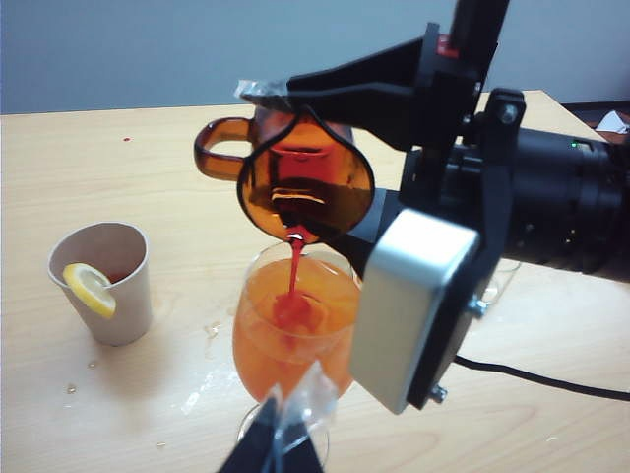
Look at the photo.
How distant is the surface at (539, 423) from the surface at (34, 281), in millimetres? around 497 millimetres
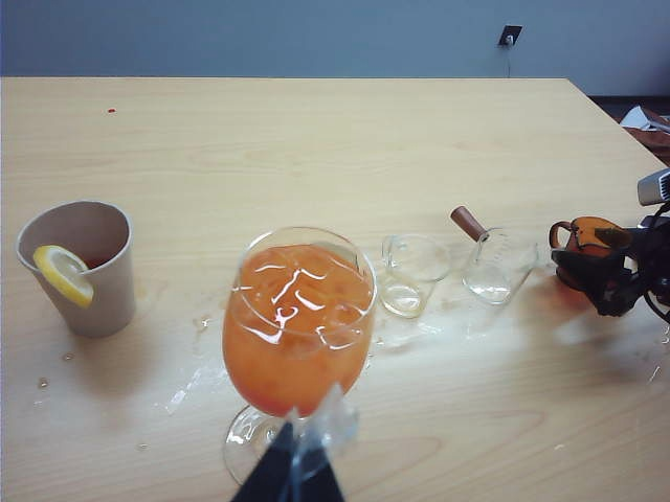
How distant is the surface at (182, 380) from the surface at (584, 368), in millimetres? around 369 millimetres
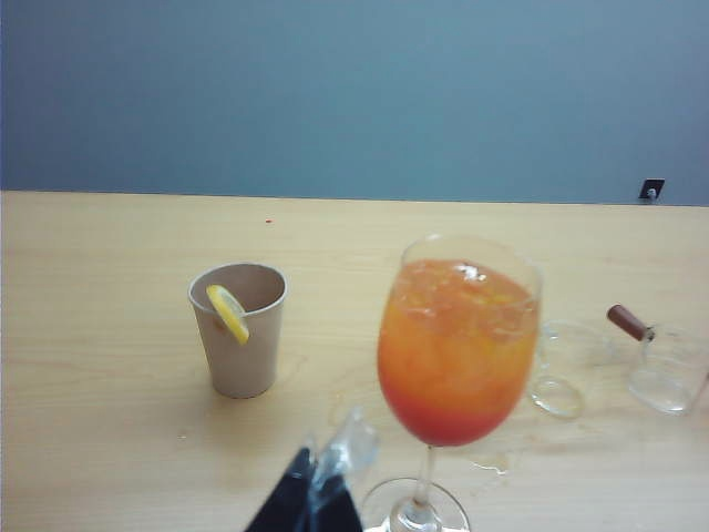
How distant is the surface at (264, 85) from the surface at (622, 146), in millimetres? around 1424 millimetres
